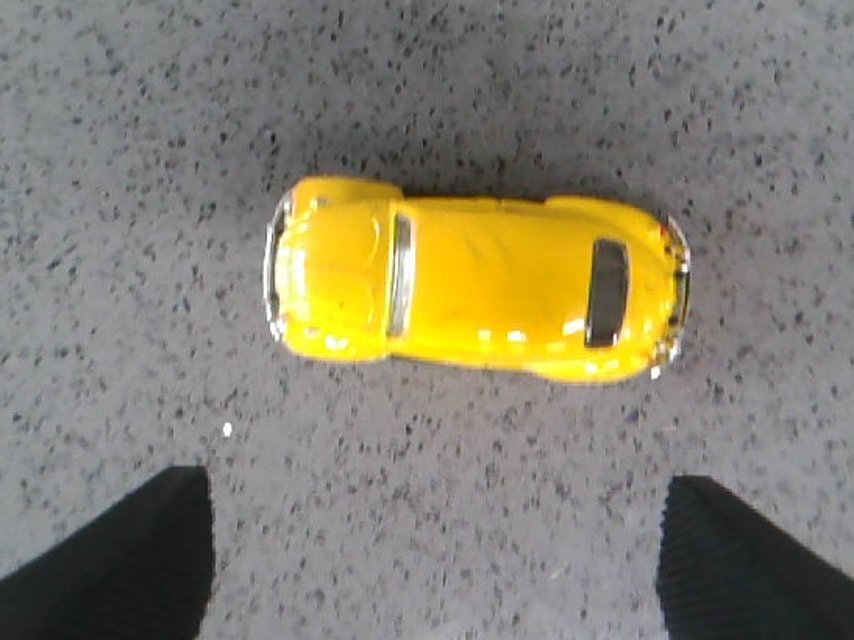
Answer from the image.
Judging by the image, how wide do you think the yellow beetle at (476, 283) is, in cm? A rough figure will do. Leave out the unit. 4
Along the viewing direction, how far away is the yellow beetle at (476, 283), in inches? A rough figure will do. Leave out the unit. 7
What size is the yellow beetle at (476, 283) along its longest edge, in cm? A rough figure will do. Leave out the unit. 11
